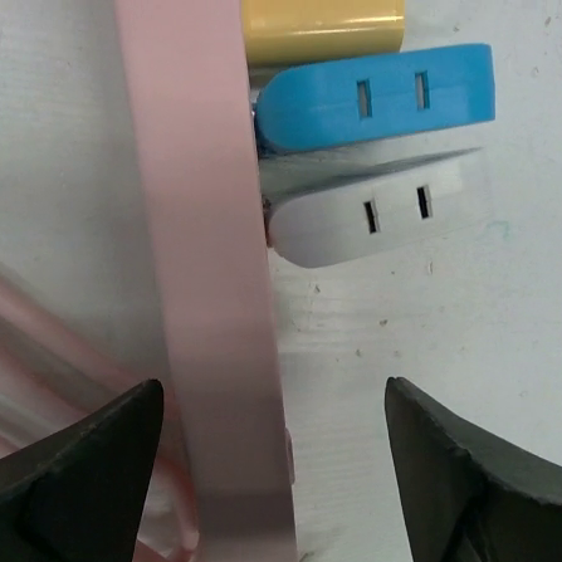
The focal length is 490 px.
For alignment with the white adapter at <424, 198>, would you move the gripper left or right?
The white adapter? right.

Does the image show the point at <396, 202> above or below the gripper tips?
The point at <396, 202> appears above the gripper tips in the image.

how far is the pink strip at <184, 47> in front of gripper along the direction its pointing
About 2.9 centimetres.

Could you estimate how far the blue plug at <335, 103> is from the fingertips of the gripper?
That's about 8.3 centimetres.

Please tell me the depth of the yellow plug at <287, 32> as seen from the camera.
Roughly 11.6 centimetres.

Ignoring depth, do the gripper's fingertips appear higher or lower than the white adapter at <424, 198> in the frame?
In the frame, the gripper's fingertips appear lower than the white adapter at <424, 198>.

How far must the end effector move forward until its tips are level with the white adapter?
I'd say 1.0 centimetres.

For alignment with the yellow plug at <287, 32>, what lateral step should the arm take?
I'd say 0.5 centimetres right.

